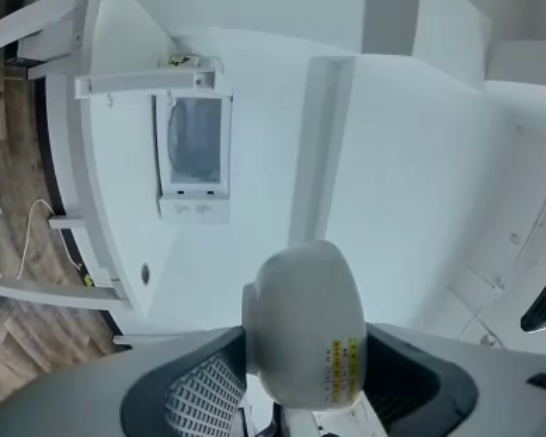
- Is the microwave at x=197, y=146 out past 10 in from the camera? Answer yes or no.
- yes
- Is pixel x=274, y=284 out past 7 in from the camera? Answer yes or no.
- no
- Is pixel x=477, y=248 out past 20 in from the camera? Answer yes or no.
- yes
